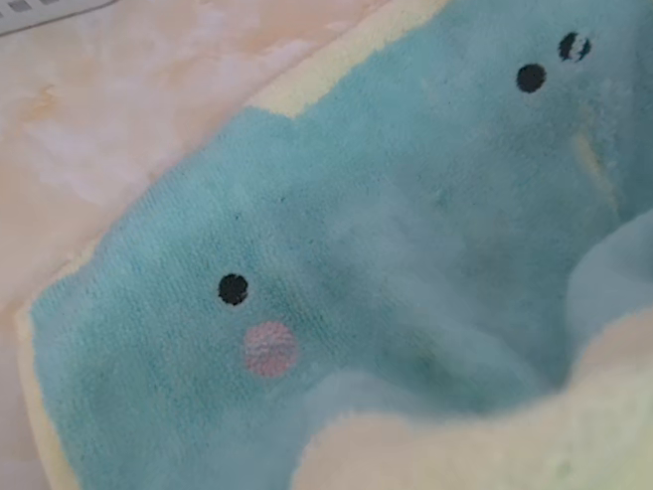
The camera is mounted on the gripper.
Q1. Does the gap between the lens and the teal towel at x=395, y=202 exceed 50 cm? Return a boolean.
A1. False

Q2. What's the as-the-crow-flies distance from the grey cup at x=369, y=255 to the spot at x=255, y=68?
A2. This photo doesn't show any grey cup.

